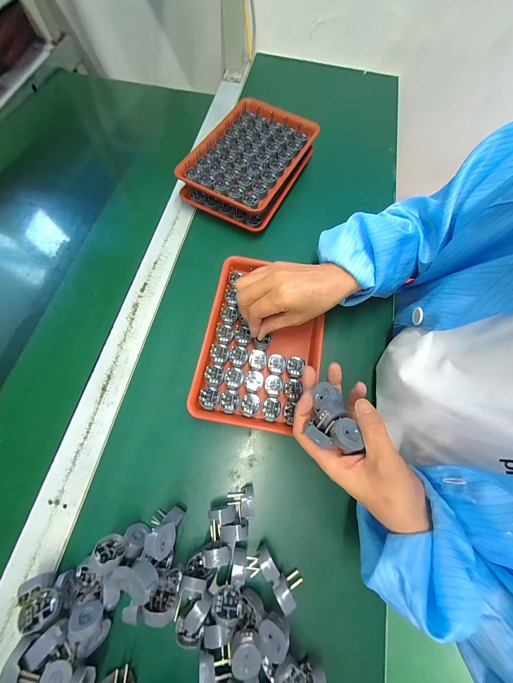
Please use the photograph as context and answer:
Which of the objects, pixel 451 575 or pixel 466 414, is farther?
pixel 466 414

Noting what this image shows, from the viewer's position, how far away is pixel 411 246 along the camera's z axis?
0.296 meters

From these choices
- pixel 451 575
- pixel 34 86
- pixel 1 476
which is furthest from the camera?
pixel 34 86

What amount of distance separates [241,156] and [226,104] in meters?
0.309

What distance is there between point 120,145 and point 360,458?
3.448 ft

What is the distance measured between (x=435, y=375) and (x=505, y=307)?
0.267ft

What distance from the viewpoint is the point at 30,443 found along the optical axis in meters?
0.386

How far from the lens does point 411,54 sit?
52.2 centimetres

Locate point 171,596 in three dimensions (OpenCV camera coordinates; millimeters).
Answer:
(-77, 231, 222)

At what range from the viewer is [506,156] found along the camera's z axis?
24.7cm

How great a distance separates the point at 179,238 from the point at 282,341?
0.238 metres

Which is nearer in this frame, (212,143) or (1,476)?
(1,476)

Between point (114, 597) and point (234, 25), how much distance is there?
1048 mm

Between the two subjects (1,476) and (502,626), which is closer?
(502,626)

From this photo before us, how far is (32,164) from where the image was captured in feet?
2.250

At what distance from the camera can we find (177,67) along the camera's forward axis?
2.127ft

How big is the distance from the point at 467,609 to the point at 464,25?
926 millimetres

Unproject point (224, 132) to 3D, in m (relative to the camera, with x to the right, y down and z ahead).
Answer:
(-0.055, -0.362, 0.424)

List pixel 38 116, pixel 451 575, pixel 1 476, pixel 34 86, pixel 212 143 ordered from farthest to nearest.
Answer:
1. pixel 38 116
2. pixel 34 86
3. pixel 212 143
4. pixel 1 476
5. pixel 451 575

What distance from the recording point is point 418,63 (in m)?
0.536

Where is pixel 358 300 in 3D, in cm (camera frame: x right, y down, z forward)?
(13.6, -5.4, 32.7)

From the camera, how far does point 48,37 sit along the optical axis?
0.569 meters

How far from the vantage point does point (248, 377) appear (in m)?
0.324
